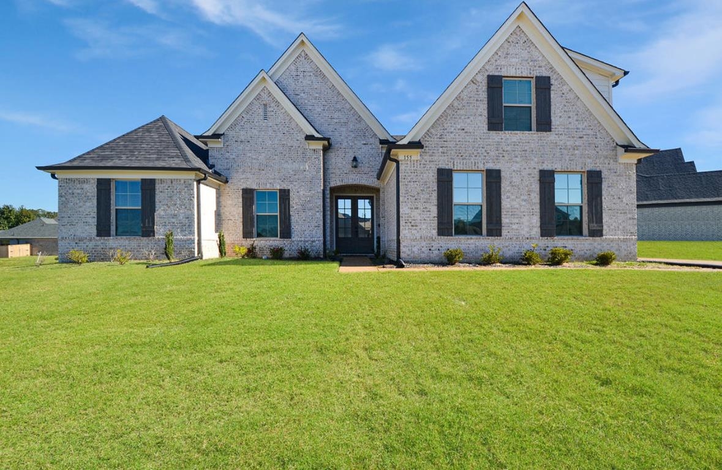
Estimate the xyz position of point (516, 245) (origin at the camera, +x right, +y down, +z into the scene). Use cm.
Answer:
(477, 33, 1062)

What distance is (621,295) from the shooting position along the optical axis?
20.8ft

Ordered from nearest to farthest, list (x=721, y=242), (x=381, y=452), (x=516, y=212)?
1. (x=381, y=452)
2. (x=516, y=212)
3. (x=721, y=242)

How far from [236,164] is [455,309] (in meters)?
11.1

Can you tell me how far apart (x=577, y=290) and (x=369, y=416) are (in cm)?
529

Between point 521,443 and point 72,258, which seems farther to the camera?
point 72,258

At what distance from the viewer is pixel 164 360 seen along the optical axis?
4.14m

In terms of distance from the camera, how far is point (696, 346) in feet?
15.0

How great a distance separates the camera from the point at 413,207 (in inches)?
413

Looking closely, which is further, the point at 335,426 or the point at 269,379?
the point at 269,379

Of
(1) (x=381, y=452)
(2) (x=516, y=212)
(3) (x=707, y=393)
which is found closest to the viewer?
(1) (x=381, y=452)

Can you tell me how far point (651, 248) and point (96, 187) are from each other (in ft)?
78.1

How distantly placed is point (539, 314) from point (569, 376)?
5.38 ft

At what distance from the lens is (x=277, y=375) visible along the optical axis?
12.6ft

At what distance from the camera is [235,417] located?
126 inches

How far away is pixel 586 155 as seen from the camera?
425 inches

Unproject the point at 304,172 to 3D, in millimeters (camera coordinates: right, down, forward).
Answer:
(-2255, -2461, 13703)

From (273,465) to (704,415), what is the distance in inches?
160

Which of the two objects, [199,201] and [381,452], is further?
[199,201]

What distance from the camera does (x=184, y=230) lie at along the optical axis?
478 inches

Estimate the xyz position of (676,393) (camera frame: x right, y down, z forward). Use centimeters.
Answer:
(333, 167, 365)

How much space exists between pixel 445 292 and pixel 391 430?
3.70 m

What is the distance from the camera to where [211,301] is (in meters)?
6.11
